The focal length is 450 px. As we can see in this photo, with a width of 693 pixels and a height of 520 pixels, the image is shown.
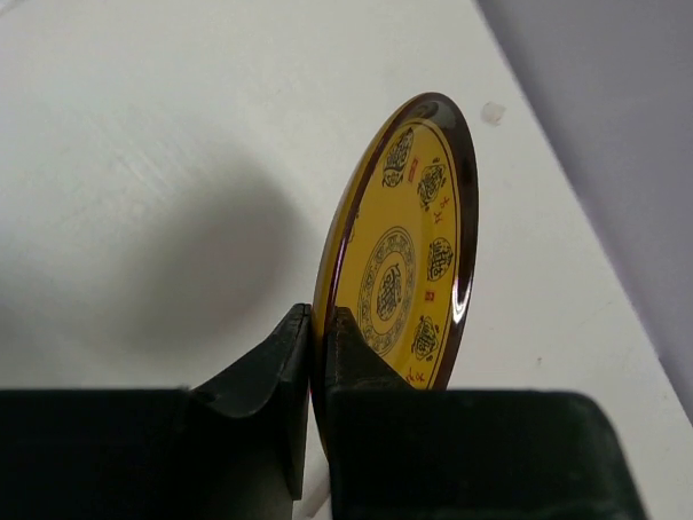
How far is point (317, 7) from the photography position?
1.109 feet

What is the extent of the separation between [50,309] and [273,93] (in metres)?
0.201

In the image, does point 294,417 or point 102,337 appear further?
point 102,337

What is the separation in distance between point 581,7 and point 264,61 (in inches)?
11.07

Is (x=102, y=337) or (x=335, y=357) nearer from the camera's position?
(x=335, y=357)

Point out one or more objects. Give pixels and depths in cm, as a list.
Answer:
- wall [622,124]: 44.1 cm
- yellow plate [410,261]: 20.4 cm
- worktop [152,158]: 28.1 cm

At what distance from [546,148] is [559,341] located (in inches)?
8.45

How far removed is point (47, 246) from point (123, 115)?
9.0 cm

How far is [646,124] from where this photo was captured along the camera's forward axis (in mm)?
427

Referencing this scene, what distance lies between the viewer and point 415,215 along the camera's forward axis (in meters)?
0.198

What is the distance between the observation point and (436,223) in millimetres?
212

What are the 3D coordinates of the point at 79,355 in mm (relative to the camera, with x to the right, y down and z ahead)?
(-158, 57, 261)

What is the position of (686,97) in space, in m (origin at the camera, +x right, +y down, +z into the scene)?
(0.293, -0.140, 0.390)

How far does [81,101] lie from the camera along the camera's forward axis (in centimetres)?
25.9

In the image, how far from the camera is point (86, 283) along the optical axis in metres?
0.262

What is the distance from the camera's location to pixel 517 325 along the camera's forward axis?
46.8cm

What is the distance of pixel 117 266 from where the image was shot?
27.1cm

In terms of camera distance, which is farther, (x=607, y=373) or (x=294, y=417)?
(x=607, y=373)
